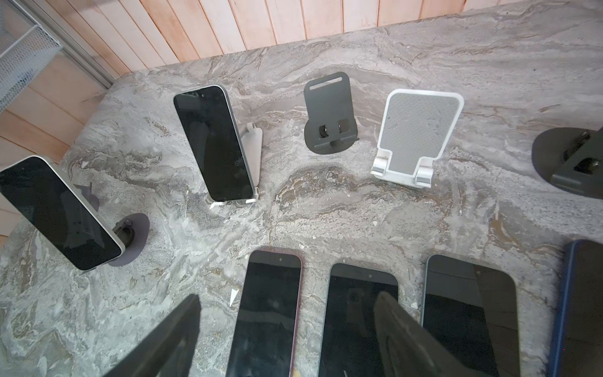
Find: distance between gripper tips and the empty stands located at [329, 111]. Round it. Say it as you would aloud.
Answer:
Twenty-four centimetres
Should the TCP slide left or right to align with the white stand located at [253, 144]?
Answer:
Left
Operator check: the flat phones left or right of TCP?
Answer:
Left
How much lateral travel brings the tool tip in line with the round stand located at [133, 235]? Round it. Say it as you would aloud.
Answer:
Twenty-five centimetres to the left
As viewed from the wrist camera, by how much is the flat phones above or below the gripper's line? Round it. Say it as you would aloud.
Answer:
Fourteen centimetres down
